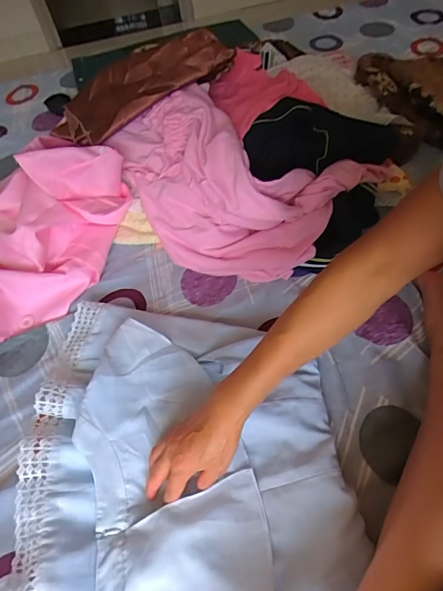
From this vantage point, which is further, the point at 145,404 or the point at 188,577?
the point at 145,404

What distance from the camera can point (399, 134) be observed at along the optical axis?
2.281 feet

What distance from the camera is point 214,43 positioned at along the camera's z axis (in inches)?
26.47

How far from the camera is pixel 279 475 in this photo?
423mm

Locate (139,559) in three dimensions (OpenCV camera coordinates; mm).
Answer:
(-81, 264, 395)

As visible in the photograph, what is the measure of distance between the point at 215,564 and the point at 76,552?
0.14 meters

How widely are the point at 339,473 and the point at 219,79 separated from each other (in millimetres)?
715

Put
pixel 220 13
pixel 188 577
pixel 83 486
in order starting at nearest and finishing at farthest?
pixel 188 577
pixel 83 486
pixel 220 13

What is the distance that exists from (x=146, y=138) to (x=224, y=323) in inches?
14.11

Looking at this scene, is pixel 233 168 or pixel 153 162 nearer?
pixel 233 168

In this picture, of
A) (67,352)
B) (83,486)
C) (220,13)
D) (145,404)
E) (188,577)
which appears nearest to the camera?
(188,577)

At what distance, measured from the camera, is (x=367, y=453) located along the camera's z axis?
45.5 centimetres

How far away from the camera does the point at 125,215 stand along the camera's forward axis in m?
0.69

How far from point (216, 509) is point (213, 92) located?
73.0 centimetres

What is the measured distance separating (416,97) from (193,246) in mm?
492

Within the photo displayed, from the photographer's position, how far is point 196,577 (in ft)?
1.27

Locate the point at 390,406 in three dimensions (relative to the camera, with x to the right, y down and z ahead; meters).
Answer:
(0.204, 0.133, 0.477)

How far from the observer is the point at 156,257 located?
0.67 metres

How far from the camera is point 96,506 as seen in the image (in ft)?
1.43

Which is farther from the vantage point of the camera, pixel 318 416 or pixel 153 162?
pixel 153 162

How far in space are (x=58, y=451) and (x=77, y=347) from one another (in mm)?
147

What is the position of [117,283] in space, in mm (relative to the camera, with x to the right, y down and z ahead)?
(-168, -19, 641)

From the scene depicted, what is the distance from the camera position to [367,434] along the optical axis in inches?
18.39
